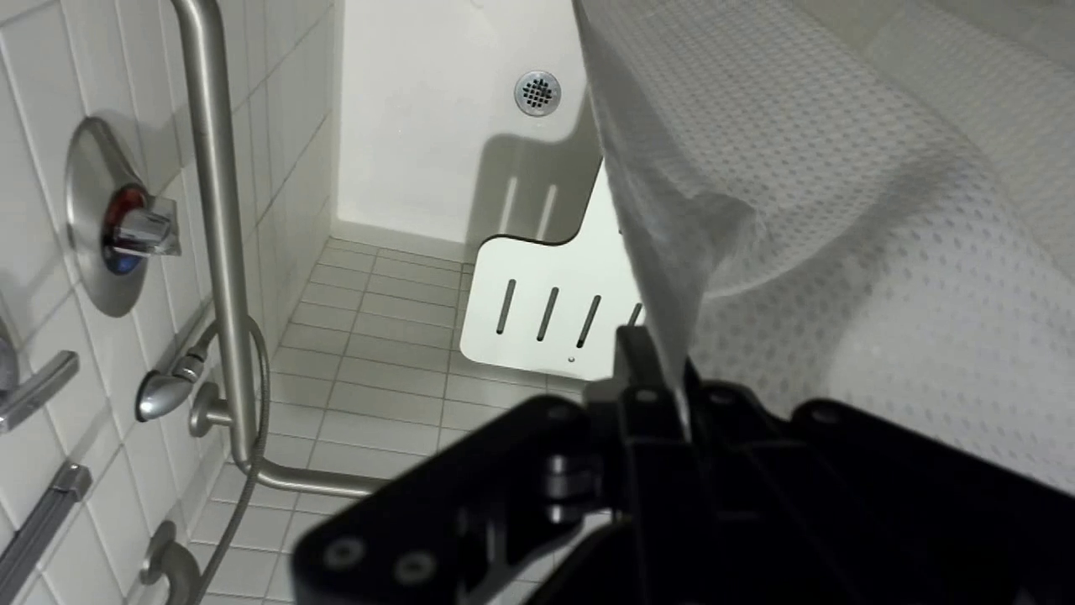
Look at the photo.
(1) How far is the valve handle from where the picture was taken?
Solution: It's 0.59 m away.
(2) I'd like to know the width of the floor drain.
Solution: The floor drain: about 0.12 m.
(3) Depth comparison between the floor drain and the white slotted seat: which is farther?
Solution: the floor drain
